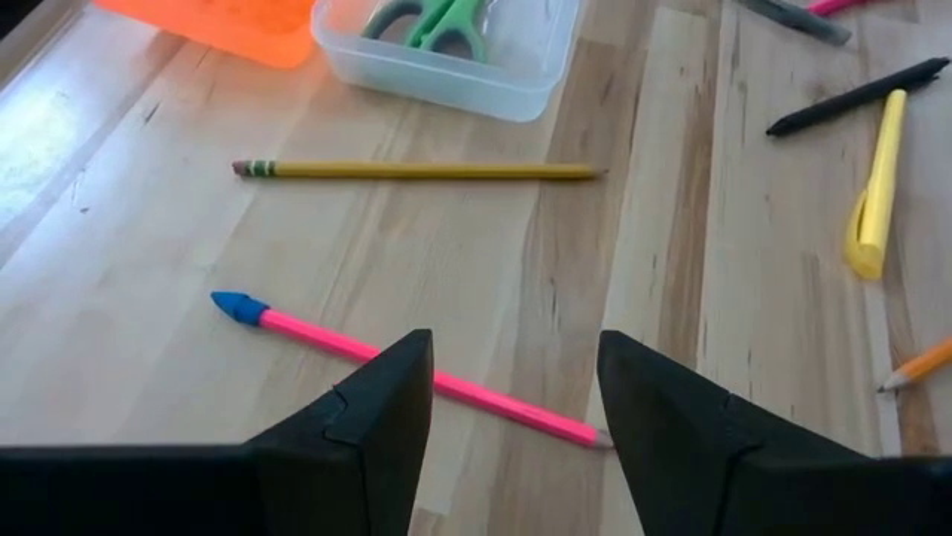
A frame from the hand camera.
Operator: Sweeping your eyes across this photo in one direction, from which side, left or right, should you start so that the yellow pencil at (417,170) is seen before the blue cap at (238,308)?
[A] right [B] left
Robot: A
Operator: If the yellow pencil at (417,170) were pushed toward the left edge of the photo, would it get horizontally farther from the blue cap at (238,308)?
[A] yes [B] no
Robot: B
